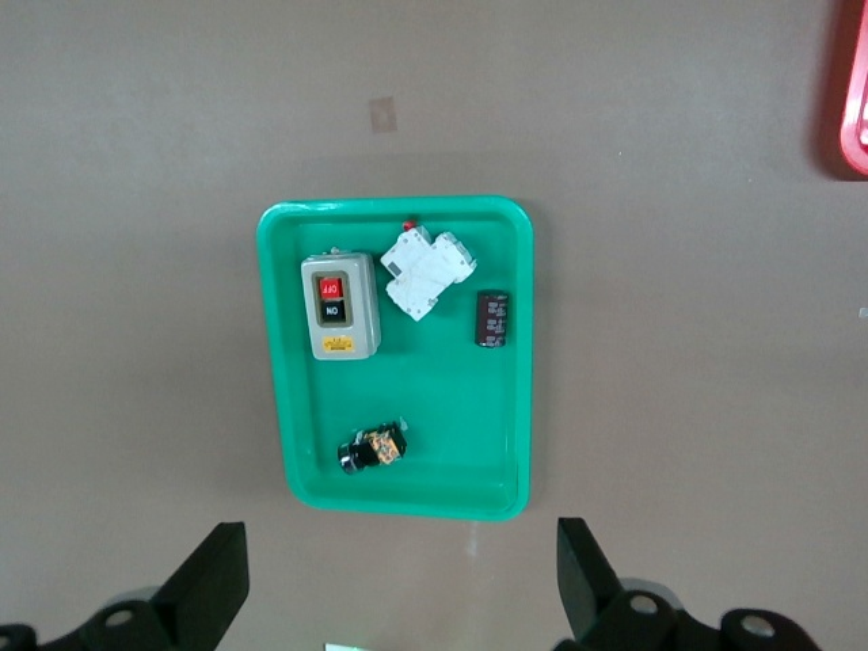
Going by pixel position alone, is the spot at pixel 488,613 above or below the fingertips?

In the photo, the spot at pixel 488,613 is below the fingertips.

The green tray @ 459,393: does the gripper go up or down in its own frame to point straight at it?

Move down.

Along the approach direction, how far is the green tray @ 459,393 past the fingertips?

38.0 cm ahead.

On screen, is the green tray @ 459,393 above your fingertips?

Yes.

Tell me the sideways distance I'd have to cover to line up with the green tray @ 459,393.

Probably 3.1 cm right.

